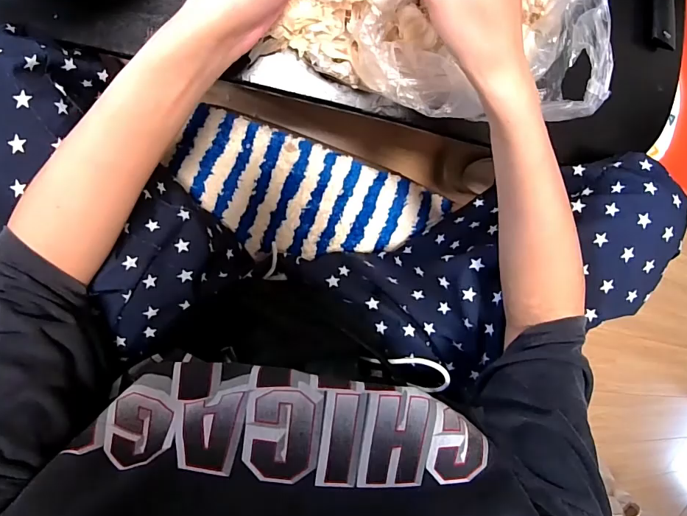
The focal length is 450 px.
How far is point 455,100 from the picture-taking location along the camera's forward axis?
0.933 feet

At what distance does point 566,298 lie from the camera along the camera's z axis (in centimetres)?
30.4

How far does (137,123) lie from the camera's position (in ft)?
0.708

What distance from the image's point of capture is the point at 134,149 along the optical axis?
0.743ft

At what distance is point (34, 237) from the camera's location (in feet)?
0.753

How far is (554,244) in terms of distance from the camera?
0.286 metres

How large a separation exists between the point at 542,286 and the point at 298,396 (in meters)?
0.185

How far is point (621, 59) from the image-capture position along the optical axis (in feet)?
1.246

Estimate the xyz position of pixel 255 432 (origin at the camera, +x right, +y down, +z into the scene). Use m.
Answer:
(-0.046, 0.095, 0.231)

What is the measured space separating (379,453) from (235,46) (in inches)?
9.47

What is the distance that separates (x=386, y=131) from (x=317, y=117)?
0.432 ft

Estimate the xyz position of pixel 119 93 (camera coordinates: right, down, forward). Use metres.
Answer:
(-0.117, -0.086, 0.206)

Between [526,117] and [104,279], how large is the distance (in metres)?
0.315

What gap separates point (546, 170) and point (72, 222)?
294 millimetres

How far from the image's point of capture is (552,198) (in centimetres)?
27.0

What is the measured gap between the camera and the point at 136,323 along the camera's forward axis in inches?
14.41

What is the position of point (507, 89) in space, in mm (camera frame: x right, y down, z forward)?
(95, -92, 231)
